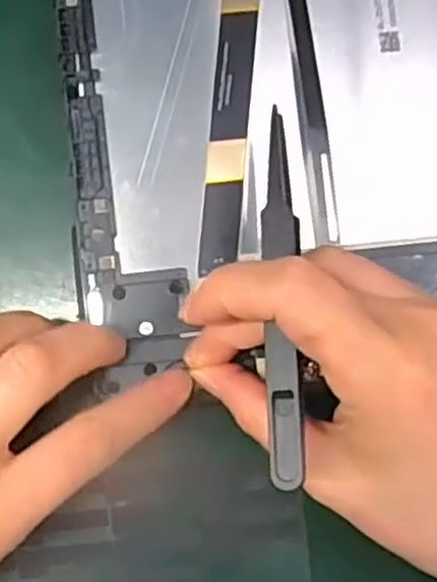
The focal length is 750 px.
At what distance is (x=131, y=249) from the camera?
27.0cm

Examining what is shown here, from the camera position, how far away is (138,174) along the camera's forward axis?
272 mm

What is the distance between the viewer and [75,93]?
271 millimetres

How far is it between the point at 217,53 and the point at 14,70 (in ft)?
0.268

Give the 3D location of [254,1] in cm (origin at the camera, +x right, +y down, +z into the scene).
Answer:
(1.3, -10.7, 28.0)

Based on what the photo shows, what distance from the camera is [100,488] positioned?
286 mm

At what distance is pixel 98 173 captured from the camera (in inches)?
10.66

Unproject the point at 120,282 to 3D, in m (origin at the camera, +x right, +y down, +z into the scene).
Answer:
(-0.035, -0.003, 0.269)

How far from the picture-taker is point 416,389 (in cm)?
20.5

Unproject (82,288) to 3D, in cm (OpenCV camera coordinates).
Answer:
(-4.9, -0.1, 27.0)

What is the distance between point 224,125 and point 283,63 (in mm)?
32

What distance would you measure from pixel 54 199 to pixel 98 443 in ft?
0.346

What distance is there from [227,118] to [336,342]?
110mm

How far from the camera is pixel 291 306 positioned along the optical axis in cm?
20.3

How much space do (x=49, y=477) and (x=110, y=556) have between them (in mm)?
77

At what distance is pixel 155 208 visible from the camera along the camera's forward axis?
0.273 meters

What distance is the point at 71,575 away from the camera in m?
0.287
